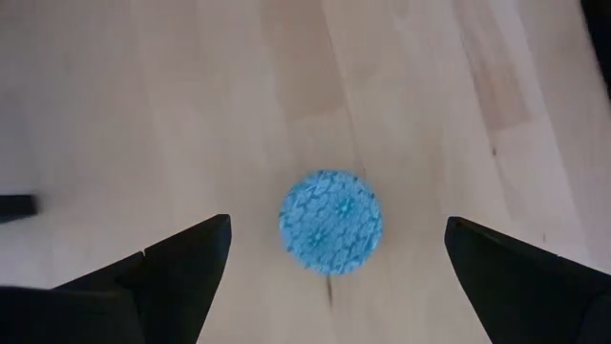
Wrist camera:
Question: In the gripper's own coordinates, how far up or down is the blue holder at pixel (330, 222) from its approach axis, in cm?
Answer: down: 3.2

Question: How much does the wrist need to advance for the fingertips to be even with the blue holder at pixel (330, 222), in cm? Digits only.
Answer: 6.4

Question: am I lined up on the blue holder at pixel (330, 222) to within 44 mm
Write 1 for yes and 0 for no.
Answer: 1

